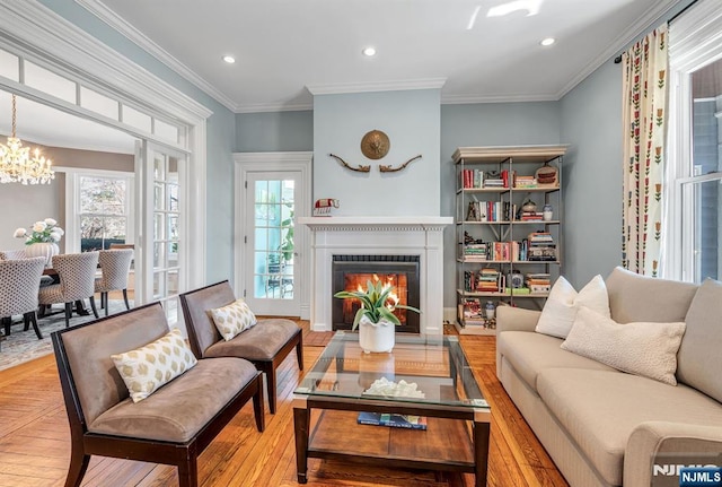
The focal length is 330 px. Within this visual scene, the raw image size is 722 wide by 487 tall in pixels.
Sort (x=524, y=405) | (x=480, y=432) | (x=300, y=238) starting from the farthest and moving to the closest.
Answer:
(x=300, y=238) > (x=524, y=405) > (x=480, y=432)

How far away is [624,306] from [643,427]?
1.24m

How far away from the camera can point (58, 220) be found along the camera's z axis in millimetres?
6031

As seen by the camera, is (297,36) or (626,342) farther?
(297,36)

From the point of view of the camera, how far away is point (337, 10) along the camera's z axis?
2449 millimetres

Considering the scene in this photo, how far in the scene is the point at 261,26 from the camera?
2650mm

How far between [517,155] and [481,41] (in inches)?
50.7

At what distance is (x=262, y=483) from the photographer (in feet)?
4.99

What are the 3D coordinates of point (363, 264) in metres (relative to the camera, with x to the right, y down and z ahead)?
(0.03, 0.24, 3.71)

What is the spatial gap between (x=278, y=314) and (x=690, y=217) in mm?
4181

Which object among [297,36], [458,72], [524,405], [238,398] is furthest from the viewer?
[458,72]

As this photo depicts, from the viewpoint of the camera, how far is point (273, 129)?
14.2ft

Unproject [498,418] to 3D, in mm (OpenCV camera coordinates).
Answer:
(866, 1105, 2072)

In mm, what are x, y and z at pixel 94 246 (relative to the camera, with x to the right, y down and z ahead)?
(-5214, 66, 6410)

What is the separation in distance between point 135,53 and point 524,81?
3804 millimetres

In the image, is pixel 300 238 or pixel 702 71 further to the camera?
pixel 300 238

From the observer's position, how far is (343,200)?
12.4 feet

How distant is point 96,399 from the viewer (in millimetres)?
1358

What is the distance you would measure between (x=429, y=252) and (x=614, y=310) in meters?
1.80

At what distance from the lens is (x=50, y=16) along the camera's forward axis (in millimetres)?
2062

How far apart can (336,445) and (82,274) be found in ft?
13.1

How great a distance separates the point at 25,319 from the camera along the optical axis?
3.72 m

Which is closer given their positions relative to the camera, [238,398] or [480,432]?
[480,432]
